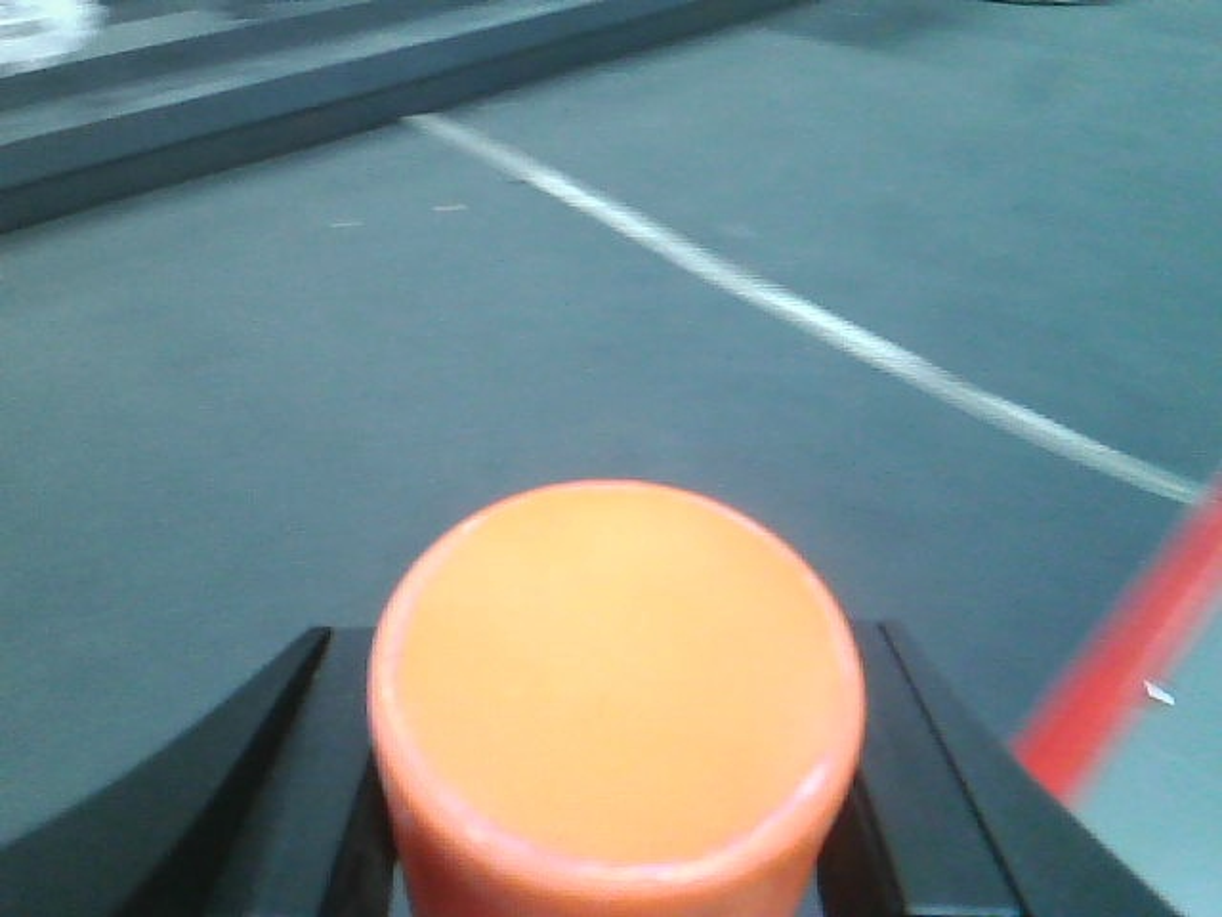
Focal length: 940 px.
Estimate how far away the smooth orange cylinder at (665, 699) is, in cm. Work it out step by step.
Real size ≈ 4.7 cm
Edges: (369, 699), (863, 699)
Apparent size = 863 − 369 = 494 px
Distance = focal length × real size ÷ apparent size = 940 × 4.7 ÷ 494 = 8.9 cm
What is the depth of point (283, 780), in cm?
9.5
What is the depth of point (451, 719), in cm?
8.6
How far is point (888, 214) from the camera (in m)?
0.97
